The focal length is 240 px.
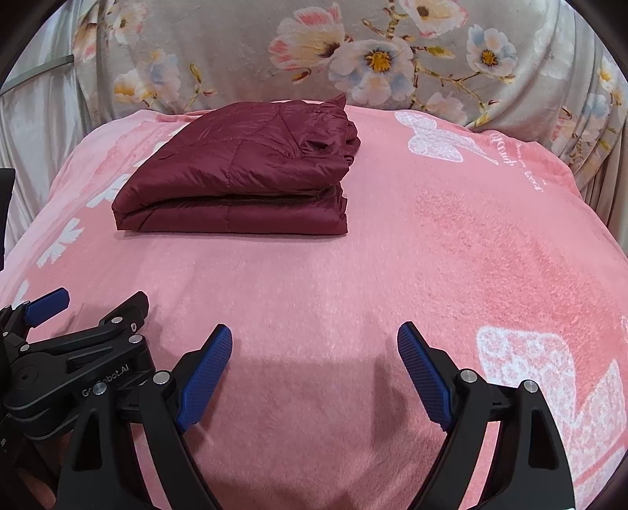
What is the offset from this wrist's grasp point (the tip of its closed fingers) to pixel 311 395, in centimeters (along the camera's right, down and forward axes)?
(-0.3, 3.4, -1.5)

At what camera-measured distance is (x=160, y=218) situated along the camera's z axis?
0.647ft

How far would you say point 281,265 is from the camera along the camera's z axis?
18.0 centimetres

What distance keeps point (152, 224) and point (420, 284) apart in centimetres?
24.9

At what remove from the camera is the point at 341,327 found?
14.4 cm

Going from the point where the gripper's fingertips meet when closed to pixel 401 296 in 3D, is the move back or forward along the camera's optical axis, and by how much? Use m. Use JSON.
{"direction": "forward", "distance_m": 0.029}

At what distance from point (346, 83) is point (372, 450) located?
66.9 cm

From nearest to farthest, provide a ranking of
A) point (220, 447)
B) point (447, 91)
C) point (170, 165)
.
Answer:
point (220, 447) < point (170, 165) < point (447, 91)

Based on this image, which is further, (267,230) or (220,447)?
(267,230)

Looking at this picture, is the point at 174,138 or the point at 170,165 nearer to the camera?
the point at 170,165

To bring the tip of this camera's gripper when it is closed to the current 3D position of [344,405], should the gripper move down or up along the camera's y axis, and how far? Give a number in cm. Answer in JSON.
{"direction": "down", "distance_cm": 3.8}

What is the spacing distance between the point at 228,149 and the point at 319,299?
14.9 cm

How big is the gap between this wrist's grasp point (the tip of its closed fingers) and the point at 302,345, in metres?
0.016

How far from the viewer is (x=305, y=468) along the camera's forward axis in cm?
8.6

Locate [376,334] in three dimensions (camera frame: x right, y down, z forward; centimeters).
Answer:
(3.7, 4.3, 14.0)

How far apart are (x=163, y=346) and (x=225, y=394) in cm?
5.6

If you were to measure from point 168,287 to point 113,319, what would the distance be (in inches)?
2.98

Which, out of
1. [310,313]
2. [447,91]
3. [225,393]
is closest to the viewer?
[225,393]

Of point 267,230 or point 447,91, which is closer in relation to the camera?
point 267,230

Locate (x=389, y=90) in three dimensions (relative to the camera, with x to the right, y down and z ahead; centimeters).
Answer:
(18.7, -43.8, 48.0)

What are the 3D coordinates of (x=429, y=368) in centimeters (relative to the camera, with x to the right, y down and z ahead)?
(4.3, 4.0, 7.8)

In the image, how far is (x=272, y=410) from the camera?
0.356 ft

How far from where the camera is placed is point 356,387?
117 millimetres

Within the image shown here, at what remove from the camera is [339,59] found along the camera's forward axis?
16.56 inches

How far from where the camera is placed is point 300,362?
0.420 feet

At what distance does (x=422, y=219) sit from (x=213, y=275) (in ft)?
0.648

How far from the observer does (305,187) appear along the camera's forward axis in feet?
0.579
